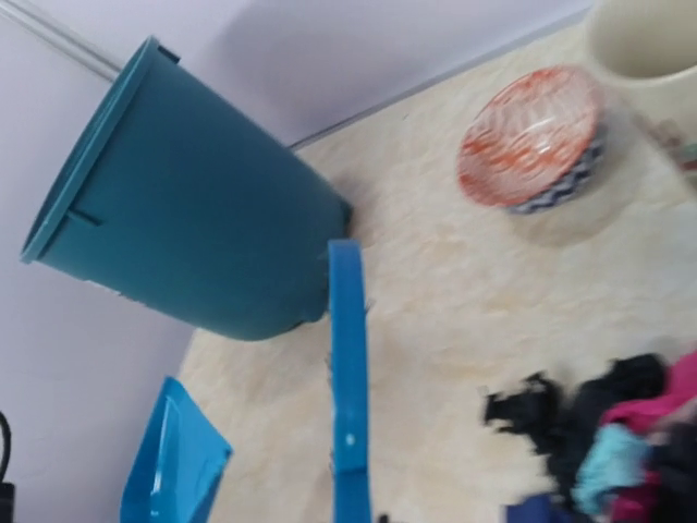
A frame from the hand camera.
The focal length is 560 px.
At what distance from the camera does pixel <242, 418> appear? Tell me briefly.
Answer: It's roughly 58.6 centimeters from the lens.
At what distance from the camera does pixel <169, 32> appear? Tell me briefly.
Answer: It's roughly 69.2 centimeters from the lens.
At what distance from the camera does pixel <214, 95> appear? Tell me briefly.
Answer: It's roughly 49.5 centimeters from the lens.
